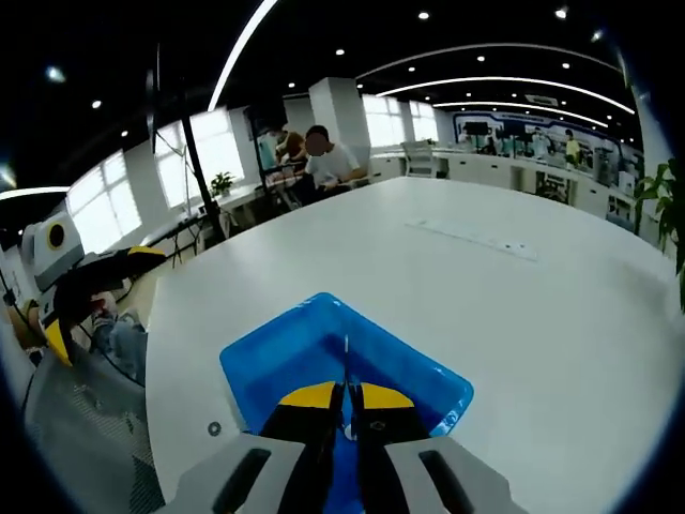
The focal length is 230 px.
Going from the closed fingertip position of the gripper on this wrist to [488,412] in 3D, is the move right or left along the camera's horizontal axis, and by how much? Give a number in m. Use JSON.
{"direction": "right", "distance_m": 0.111}

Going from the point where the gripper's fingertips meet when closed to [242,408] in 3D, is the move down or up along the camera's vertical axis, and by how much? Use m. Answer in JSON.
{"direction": "down", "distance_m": 0.030}

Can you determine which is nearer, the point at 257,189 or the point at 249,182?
the point at 257,189

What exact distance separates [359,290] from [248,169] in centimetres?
426.6

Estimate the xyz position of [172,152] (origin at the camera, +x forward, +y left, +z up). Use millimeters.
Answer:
(2625, 2979, 2080)

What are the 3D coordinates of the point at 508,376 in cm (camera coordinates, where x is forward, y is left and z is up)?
(14.9, -14.8, -9.3)

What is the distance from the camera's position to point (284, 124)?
1.43 meters

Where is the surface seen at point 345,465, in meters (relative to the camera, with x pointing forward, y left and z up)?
(0.118, 0.000, -0.137)

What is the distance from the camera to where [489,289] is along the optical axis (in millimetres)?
253

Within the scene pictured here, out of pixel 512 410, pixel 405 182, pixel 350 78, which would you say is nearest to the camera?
pixel 512 410

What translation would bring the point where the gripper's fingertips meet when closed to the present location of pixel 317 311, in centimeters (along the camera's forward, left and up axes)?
(9.3, 3.2, 2.5)

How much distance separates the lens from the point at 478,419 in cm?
12.8

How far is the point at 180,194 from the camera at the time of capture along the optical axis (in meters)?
2.99

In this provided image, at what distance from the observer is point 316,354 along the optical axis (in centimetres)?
21.6

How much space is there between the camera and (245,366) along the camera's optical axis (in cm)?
18.1

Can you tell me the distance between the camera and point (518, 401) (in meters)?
0.13

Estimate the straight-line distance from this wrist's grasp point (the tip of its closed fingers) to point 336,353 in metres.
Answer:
0.09

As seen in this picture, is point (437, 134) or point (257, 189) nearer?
point (257, 189)

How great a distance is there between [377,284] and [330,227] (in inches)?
11.05

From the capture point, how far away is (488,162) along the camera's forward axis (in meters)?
1.74

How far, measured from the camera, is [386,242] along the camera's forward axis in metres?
0.42

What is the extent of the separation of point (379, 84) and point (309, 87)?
4.733ft

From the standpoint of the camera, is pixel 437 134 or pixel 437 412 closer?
pixel 437 412

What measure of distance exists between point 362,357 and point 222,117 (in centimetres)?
457.4

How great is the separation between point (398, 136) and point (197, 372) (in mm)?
5843

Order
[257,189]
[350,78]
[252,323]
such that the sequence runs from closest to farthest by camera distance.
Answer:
[252,323], [257,189], [350,78]

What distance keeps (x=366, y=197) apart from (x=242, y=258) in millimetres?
469
